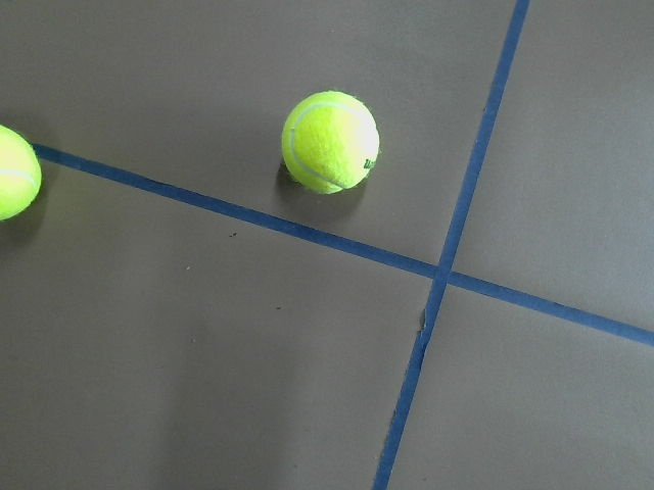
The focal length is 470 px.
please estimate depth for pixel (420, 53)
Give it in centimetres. 36.7 cm
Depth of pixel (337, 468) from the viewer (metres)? 0.345 m
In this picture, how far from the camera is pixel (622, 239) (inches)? 14.0 in
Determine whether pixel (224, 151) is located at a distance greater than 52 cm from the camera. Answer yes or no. No
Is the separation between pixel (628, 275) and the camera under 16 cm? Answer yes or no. No
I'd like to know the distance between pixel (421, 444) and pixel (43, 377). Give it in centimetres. 28.5 cm
